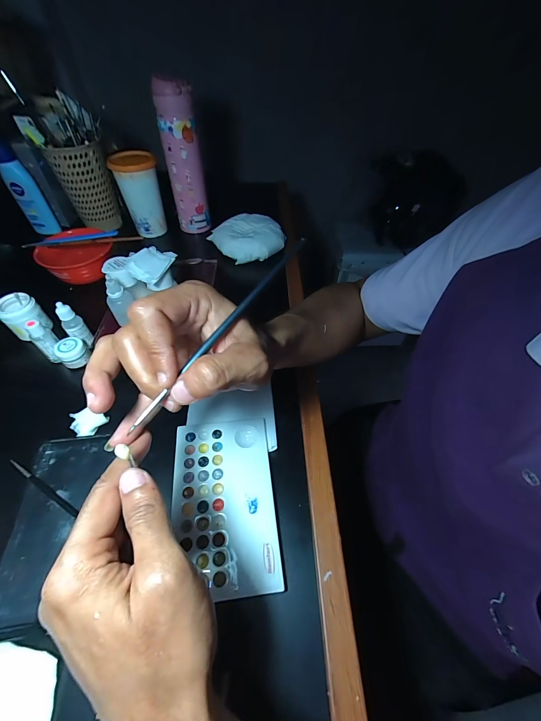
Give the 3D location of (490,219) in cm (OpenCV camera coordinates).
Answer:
(18.4, -11.8, 24.4)

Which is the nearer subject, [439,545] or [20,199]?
[439,545]

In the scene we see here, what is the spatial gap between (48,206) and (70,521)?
22.26 inches

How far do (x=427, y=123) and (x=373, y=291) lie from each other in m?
0.867

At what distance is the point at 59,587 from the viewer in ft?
0.441

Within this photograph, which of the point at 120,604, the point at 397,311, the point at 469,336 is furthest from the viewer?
the point at 397,311

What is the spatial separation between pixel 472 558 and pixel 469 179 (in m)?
1.069

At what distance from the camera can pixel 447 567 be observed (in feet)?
1.081

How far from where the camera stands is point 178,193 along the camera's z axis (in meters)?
0.524

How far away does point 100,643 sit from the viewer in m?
0.127

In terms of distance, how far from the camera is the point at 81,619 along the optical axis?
130 mm

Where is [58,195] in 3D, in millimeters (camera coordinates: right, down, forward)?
(-393, -306, 542)

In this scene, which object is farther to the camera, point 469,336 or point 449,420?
point 449,420

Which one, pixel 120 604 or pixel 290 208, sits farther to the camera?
pixel 290 208

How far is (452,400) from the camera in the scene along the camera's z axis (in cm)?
30.6

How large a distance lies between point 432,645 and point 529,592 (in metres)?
0.283

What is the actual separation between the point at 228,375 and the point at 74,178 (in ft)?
1.788

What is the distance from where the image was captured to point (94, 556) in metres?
0.145

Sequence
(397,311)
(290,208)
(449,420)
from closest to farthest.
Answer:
1. (449,420)
2. (397,311)
3. (290,208)

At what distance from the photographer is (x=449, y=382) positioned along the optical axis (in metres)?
0.308

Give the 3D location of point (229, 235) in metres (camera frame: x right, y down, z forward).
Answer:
(-0.071, -0.219, 0.511)

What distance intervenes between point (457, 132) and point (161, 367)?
125.1 centimetres

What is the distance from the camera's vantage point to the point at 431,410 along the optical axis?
13.51 inches
